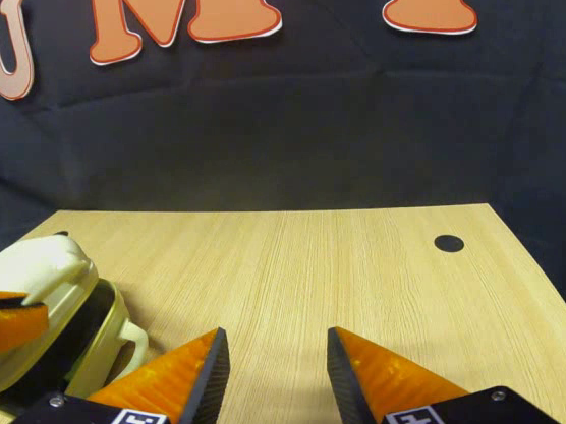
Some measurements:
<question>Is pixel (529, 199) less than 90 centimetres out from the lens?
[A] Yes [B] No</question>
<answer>A</answer>
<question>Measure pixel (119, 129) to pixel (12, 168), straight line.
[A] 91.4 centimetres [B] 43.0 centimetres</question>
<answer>B</answer>
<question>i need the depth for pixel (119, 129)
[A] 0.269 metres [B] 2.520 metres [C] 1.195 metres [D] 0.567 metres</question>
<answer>D</answer>
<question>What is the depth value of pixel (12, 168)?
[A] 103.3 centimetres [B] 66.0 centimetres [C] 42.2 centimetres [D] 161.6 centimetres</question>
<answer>B</answer>
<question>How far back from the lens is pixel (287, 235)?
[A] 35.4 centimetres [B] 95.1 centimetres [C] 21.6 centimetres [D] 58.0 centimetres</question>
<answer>D</answer>
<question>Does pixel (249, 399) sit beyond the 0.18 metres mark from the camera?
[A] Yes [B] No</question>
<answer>A</answer>
